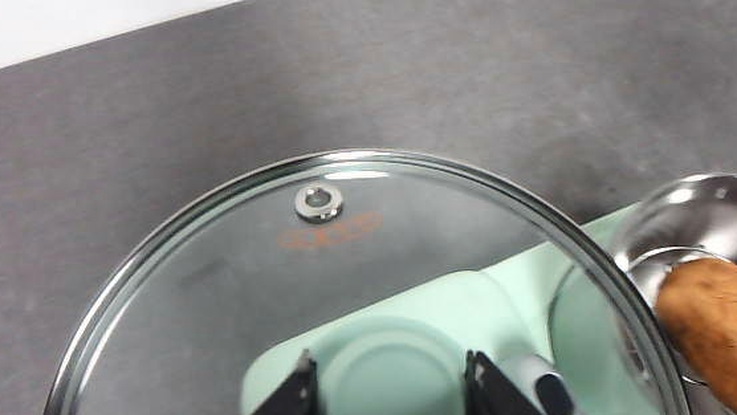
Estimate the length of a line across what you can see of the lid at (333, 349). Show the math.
Physical size: about 15.2 cm
Endpoints: (68, 349), (667, 349)
Apparent size = 667 - 68 = 599 px
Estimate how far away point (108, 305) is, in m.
0.15
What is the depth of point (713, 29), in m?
0.56
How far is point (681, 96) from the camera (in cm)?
53.1
